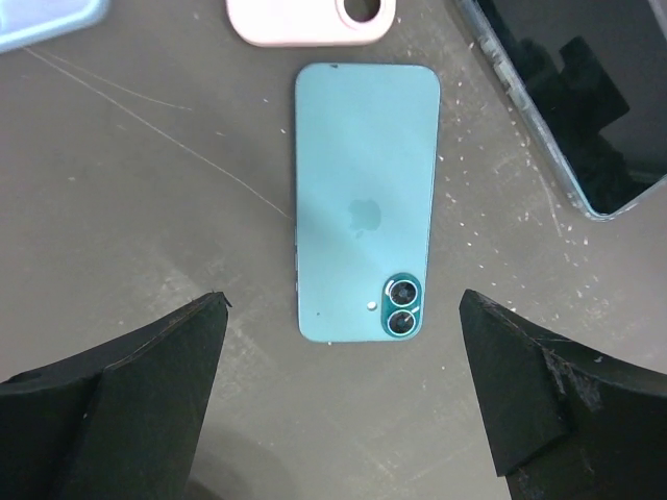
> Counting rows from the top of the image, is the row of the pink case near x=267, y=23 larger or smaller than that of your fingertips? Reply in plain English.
The row number is smaller for the pink case near x=267, y=23.
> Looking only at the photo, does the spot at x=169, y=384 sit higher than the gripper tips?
No.
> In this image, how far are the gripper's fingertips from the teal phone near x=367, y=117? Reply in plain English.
0.099 meters, roughly.
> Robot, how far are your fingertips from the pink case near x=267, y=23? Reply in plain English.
The gap is 0.128 meters.
